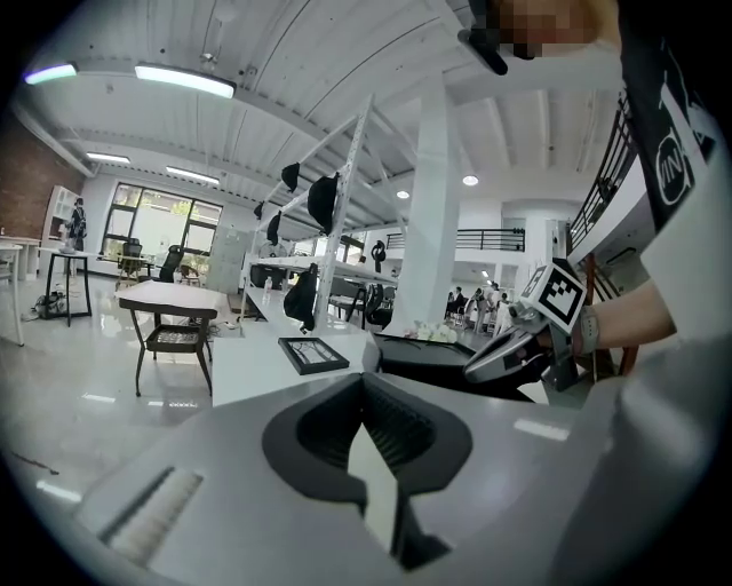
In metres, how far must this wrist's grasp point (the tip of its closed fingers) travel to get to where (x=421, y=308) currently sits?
0.781

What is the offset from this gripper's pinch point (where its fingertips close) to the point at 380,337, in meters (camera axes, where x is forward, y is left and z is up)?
(0.284, -0.037, -0.056)

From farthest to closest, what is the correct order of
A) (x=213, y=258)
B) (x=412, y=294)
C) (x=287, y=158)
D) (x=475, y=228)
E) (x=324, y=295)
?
1. (x=475, y=228)
2. (x=213, y=258)
3. (x=287, y=158)
4. (x=412, y=294)
5. (x=324, y=295)

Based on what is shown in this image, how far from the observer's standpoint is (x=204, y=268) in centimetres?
346.5

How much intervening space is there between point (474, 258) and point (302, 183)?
19.536 feet

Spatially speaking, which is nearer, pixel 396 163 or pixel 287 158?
pixel 396 163

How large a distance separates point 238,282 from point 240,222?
5.394ft

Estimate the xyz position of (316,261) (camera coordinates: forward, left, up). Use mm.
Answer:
(711, 189, 123)

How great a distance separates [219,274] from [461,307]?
23.406 feet

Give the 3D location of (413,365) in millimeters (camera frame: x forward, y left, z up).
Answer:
(275, -90, -129)

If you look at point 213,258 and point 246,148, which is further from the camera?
point 213,258

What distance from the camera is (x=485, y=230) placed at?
16.828 ft

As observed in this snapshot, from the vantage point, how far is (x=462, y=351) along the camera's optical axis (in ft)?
1.228

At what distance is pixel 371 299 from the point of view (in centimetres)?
178.8

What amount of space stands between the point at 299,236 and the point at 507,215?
22.795 ft

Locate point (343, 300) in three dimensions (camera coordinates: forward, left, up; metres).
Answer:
(1.944, 0.197, -0.113)

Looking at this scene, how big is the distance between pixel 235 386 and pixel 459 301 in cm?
590.1

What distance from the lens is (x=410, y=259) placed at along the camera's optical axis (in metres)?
0.919

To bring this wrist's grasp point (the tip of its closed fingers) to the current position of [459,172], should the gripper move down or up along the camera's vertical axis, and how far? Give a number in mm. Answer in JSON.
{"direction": "up", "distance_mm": 836}

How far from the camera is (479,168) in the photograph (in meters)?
4.241

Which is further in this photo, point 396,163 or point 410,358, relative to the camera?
point 396,163

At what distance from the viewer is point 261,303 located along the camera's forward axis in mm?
1478

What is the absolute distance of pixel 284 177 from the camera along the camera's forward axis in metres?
1.128

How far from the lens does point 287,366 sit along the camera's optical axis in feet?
1.013

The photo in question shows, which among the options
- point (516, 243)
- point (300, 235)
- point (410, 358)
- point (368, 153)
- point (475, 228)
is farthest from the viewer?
point (475, 228)

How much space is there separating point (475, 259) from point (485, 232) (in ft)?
3.461

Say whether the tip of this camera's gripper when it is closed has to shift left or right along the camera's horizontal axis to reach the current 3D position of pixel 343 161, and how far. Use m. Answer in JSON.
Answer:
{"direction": "left", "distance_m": 0.143}
